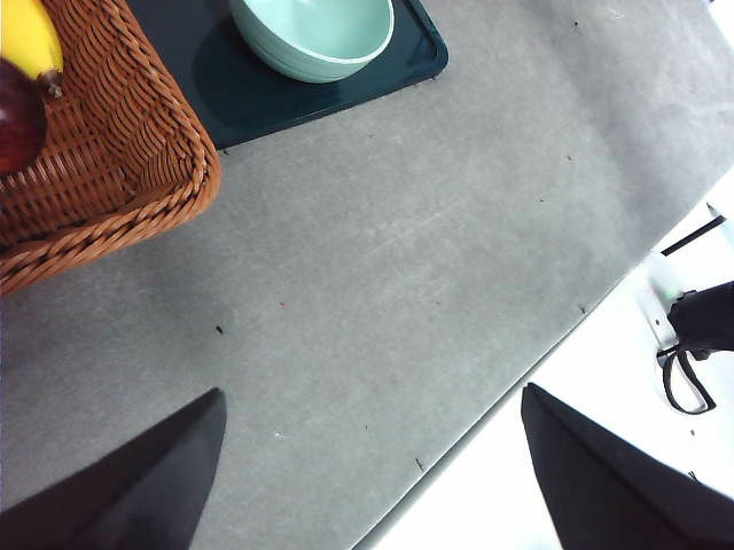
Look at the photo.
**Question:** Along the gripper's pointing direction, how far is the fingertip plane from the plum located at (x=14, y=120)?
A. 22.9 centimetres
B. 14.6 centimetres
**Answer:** B

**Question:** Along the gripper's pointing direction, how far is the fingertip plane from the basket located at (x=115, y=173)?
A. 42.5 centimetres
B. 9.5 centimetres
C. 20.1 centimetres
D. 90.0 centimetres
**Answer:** C

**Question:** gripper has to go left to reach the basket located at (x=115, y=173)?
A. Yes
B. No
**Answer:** A

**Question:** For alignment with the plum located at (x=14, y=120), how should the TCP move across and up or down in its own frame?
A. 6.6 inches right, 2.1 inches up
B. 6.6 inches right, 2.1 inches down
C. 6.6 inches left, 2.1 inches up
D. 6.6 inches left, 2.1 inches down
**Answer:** C

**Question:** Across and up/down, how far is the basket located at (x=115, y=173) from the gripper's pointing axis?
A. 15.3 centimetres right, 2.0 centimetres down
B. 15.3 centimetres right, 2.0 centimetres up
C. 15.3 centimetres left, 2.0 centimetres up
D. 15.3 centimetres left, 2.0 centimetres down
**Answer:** C

